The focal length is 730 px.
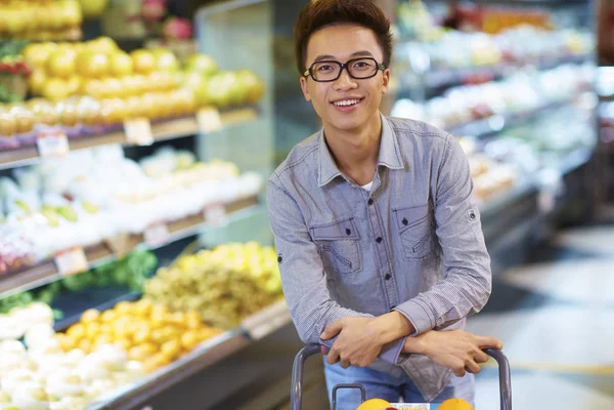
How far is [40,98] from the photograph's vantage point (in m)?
3.02

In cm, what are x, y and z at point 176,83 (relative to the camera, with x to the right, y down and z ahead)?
(-67, -62, 373)

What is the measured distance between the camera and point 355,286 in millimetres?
1985

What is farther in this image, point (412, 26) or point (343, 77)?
point (412, 26)

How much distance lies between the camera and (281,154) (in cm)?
428

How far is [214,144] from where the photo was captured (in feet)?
14.1

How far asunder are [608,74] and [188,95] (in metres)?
6.64

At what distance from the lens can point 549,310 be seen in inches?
204

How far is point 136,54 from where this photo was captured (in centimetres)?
362

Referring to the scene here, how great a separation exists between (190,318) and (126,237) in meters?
0.48

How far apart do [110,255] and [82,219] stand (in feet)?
0.63

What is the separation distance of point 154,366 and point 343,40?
1766 millimetres

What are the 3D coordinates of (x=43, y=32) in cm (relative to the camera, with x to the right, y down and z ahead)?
(-115, -75, 319)

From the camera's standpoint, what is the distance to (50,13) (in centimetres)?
314

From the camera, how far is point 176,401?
293 centimetres

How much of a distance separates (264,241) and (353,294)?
7.70ft

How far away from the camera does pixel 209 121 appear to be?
3682mm

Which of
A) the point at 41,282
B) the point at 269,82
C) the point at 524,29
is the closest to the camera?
the point at 41,282

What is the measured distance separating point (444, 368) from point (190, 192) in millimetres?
1957

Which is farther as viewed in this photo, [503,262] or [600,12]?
[600,12]

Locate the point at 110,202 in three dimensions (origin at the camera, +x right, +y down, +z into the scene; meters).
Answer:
(-0.90, -0.01, 3.32)

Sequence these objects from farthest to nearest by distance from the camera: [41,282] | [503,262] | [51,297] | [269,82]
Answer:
[503,262]
[269,82]
[51,297]
[41,282]

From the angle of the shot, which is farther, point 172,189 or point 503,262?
point 503,262
